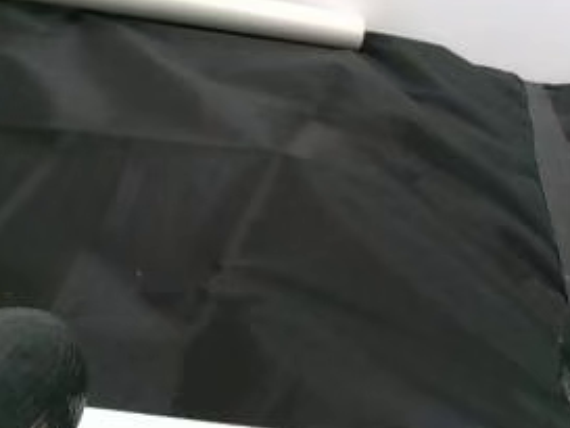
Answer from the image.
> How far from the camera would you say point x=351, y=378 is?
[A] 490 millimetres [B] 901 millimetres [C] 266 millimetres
C
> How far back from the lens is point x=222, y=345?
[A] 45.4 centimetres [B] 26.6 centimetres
B
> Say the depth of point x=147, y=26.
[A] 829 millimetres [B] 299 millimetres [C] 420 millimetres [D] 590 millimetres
D
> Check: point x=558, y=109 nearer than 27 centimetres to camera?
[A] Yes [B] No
B
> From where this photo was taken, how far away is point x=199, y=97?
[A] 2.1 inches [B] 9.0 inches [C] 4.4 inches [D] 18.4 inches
D
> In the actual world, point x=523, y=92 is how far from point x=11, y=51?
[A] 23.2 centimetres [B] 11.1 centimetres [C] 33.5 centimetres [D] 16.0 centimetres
C
